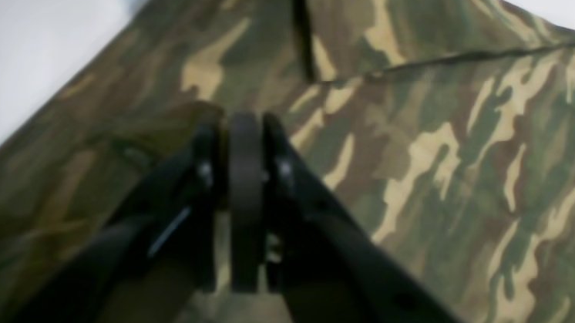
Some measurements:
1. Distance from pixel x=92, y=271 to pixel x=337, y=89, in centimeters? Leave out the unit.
17.7
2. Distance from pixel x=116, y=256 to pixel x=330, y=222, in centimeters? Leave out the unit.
4.0
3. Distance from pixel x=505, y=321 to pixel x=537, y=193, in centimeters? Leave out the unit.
8.4
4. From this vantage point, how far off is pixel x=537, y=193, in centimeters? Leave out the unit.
28.5
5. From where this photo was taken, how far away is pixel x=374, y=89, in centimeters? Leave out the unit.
23.3
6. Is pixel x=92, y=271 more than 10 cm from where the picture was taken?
no
